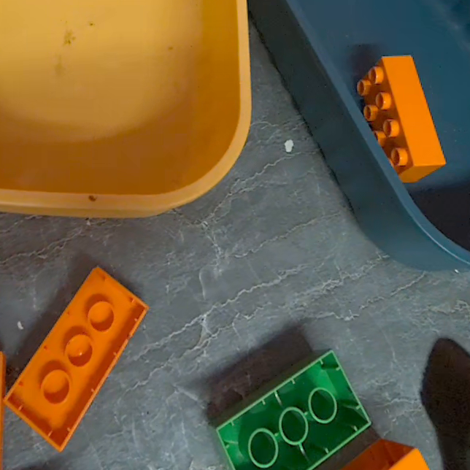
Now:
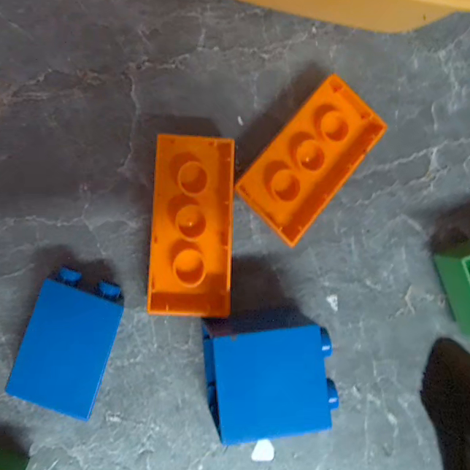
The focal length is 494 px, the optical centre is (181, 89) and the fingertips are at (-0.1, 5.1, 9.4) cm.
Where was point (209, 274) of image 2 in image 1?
out of view
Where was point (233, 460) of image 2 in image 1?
out of view
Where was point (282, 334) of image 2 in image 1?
out of view
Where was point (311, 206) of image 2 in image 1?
[82, 402]
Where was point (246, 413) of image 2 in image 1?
out of view
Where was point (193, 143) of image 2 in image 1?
out of view
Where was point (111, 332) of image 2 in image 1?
out of view
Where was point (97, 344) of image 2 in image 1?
out of view
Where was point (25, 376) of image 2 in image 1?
out of view
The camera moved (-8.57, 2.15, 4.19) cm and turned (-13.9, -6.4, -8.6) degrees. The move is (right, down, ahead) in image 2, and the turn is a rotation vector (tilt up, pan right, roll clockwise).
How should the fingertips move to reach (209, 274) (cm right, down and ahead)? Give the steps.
Match in image 1: out of view, so can't triangulate
Depth by eye ≈ 19.4 cm
Right of the camera ≈ 1.1 cm
Down from the camera ≈ 6.8 cm
From the fingertips = (right, down, depth) - fingertips = (1.1, 6.8, 19.4) - (-0.1, 5.1, 9.4) = (1.2, 1.7, 10.0) cm
Is that point where the fingertips would close? no
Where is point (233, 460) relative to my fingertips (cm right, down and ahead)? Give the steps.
Match in image 1: out of view, so can't triangulate
Depth by eye ≈ 19.2 cm
Right of the camera ≈ 2.0 cm
Down from the camera ≈ 13.5 cm
From the fingertips = (right, down, depth) - fingertips = (2.0, 13.5, 19.2) - (-0.1, 5.1, 9.4) = (2.1, 8.4, 9.8) cm
Is that point where the fingertips would close? no
